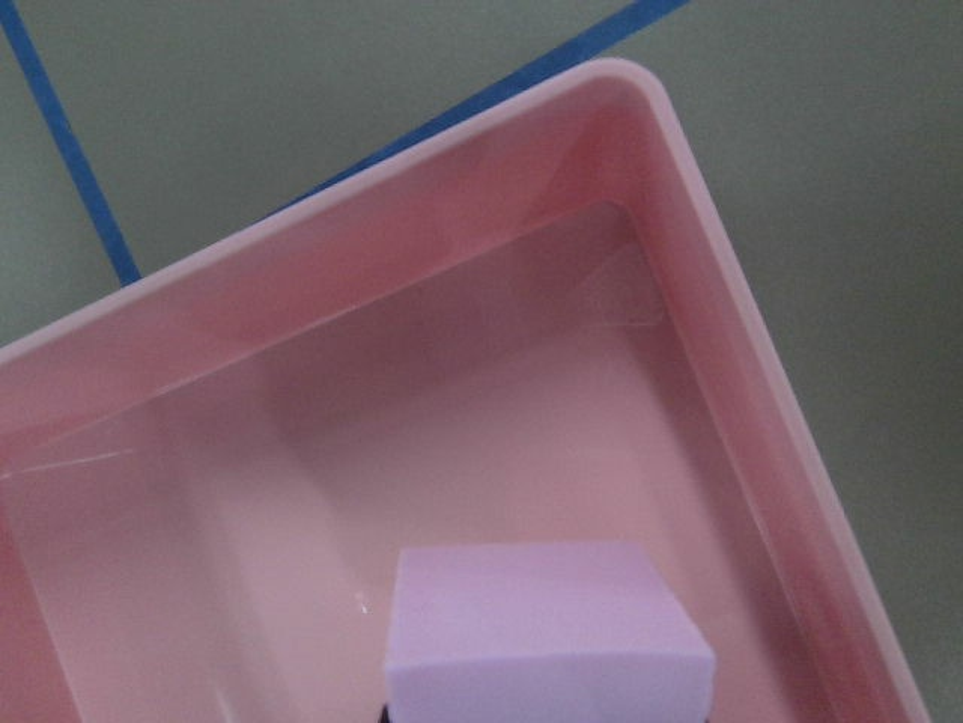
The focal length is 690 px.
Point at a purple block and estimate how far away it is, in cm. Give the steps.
Pixel: (566, 631)
Edges: (390, 632), (698, 632)
Span in pixels = 698 − 390 = 308 px
Actual span ≈ 5.6 cm
Depth = focal length × actual span / span in pixels = 690 × 5.6 / 308 = 12.5 cm
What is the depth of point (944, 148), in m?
0.233
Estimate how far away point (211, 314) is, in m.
0.221
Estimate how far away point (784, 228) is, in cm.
24.5
